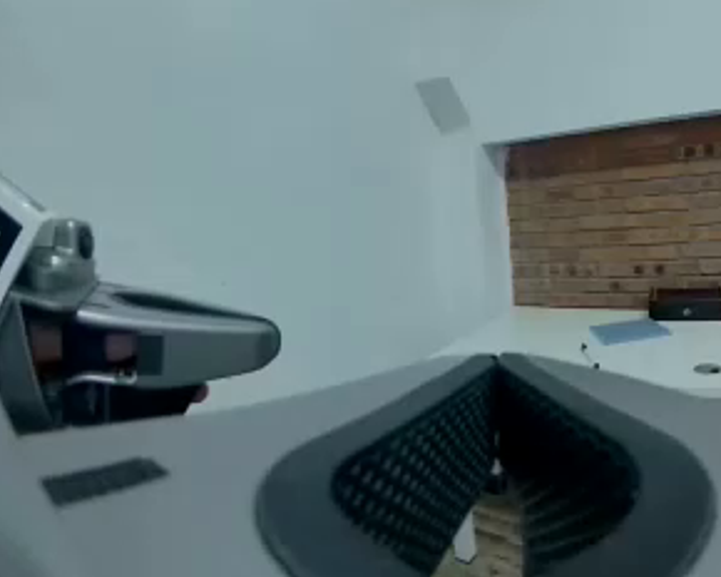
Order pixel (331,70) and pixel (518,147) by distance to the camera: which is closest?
pixel (331,70)

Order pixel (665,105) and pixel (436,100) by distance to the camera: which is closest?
pixel (665,105)

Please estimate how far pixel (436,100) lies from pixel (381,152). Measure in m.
0.324 meters

